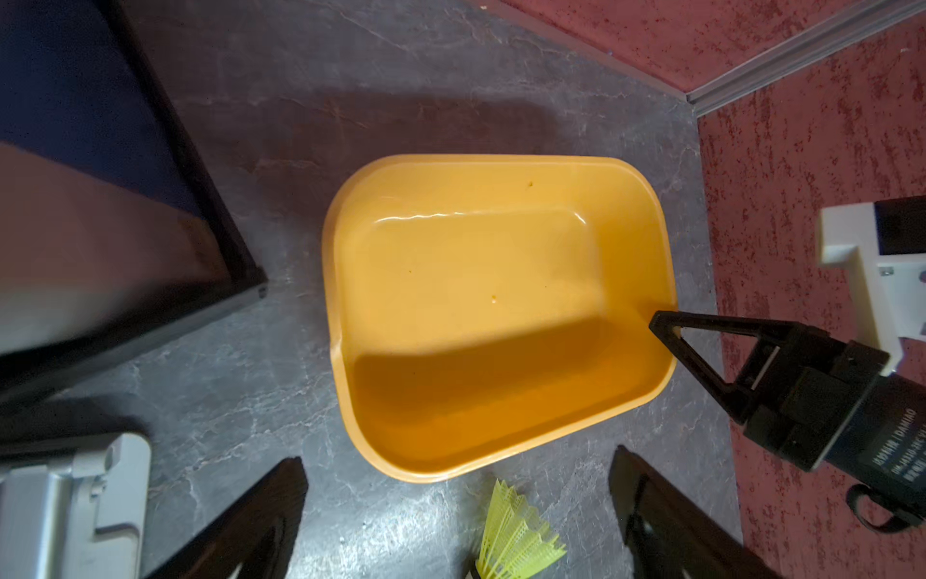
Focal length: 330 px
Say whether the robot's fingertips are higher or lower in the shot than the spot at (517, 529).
higher

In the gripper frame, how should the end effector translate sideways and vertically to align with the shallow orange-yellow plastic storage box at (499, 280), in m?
right by 0.032 and down by 0.023

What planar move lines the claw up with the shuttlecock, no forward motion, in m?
right by 0.045 and down by 0.169

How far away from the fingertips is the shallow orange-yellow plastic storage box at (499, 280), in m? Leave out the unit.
0.172

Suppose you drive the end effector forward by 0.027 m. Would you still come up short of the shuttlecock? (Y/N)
Y

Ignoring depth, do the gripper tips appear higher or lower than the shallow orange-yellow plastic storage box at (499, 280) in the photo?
lower

